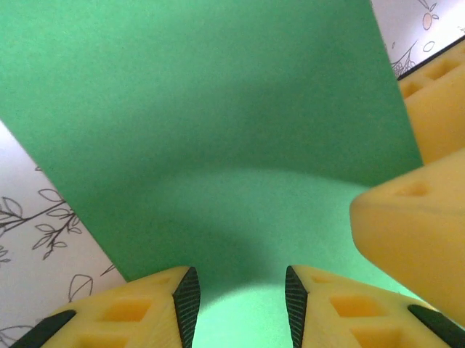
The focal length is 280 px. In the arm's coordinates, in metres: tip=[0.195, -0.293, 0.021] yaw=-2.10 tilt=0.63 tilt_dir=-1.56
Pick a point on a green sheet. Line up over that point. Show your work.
Green sheet: pixel (211, 133)
Going straight down, the gripper lands at: (231, 270)
Error right in the image ≈ -0.008 m
Error up in the image ≈ 0.047 m
Image right, in the arm's axes = (cos(yaw), sin(yaw)) = (cos(-2.10), sin(-2.10)) = (-0.505, -0.863)
Image up, in the arm's axes = (-sin(yaw), cos(yaw)) = (0.863, -0.505)
Move = error right × image right + error up × image up = -0.008 × (-0.505, -0.863) + 0.047 × (0.863, -0.505) = (0.045, -0.017) m
Target = tip + move = (0.195, -0.293) + (0.045, -0.017) = (0.240, -0.310) m
Length of the move = √(0.045² + (-0.017)²) = 0.048 m
Already lined up (within 0.02 m)? 0.048 ≥ 0.02, so no
